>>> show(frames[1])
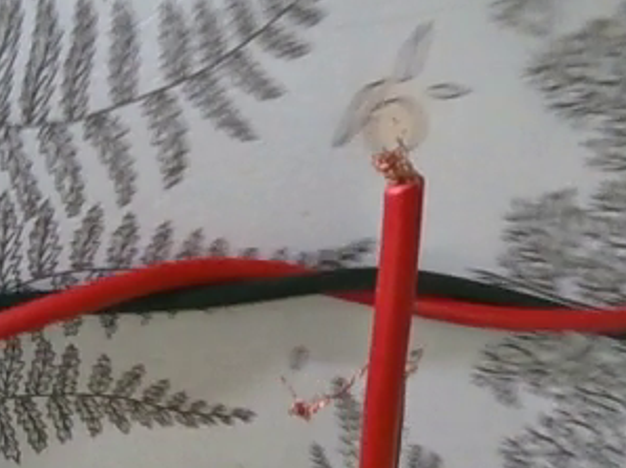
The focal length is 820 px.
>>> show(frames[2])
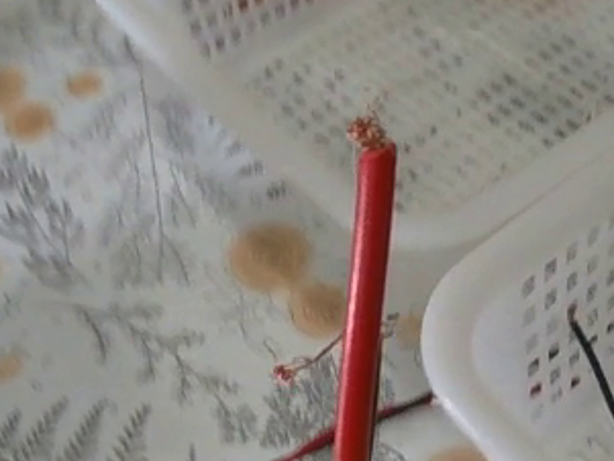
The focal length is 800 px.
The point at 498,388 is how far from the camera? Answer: It's roughly 26.4 centimetres from the lens.
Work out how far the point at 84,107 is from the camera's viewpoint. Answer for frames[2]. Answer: Somewhere near 46.7 centimetres.
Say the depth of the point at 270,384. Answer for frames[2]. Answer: Estimated at 34.4 centimetres.
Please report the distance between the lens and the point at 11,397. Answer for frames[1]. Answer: Roughly 10.3 centimetres.
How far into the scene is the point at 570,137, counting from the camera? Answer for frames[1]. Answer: Roughly 11.6 centimetres.
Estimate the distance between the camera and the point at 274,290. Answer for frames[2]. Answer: I'd estimate 37.4 centimetres.
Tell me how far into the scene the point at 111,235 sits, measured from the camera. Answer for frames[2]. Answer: Close to 40.5 centimetres.
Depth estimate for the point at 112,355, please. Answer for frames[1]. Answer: I'd say 10.5 centimetres.
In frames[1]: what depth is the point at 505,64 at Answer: About 11.2 centimetres from the camera.
